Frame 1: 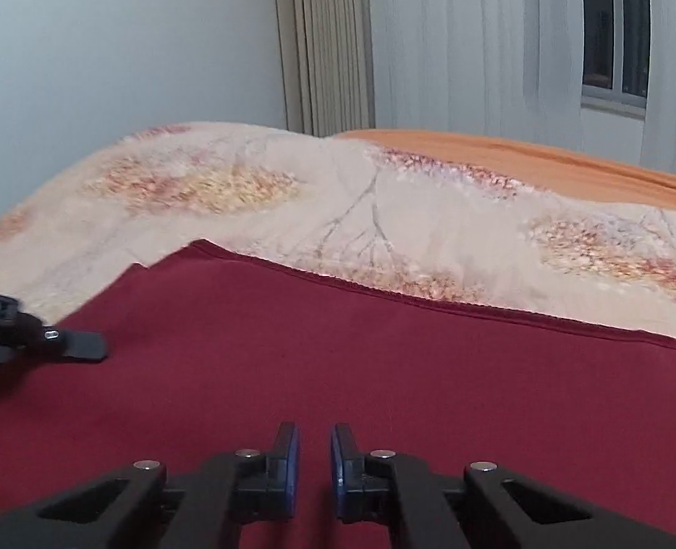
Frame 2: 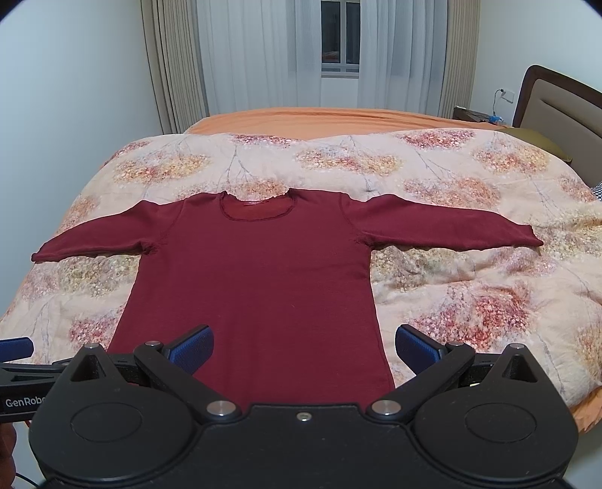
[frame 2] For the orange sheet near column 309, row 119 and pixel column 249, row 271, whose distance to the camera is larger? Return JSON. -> {"value": "orange sheet near column 309, row 119"}
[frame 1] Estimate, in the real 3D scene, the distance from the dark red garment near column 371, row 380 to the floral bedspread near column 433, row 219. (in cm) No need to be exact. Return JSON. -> {"value_cm": 22}
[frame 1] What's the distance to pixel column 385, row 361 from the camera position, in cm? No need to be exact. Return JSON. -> {"value_cm": 26}
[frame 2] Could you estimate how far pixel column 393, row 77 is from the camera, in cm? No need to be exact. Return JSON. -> {"value_cm": 219}
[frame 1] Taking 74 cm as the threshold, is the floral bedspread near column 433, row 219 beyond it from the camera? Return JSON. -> {"value": false}
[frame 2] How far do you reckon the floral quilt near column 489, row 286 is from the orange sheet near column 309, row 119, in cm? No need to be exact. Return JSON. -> {"value_cm": 122}
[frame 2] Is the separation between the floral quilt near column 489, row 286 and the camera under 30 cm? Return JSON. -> {"value": false}
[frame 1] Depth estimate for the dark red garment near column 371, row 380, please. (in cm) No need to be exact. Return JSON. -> {"value_cm": 25}
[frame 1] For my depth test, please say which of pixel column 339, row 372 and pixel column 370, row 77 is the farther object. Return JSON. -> {"value": "pixel column 370, row 77"}
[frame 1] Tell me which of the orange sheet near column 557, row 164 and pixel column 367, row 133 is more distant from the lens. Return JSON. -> {"value": "pixel column 367, row 133"}
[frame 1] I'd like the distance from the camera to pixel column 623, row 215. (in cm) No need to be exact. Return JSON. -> {"value_cm": 43}
